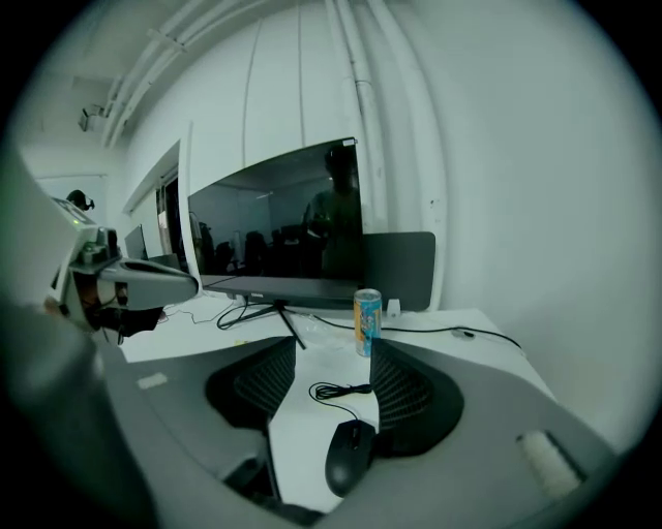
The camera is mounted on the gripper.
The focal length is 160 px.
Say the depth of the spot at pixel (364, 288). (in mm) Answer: 341 mm
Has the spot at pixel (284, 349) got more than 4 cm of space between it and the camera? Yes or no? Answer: Yes
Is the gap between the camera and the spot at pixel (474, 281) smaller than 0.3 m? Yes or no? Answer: No
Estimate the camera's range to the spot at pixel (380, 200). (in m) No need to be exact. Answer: 0.45 m
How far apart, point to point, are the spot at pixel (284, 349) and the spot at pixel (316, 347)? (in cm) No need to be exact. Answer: 32 cm
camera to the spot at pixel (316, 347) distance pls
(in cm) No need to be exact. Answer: 36 cm
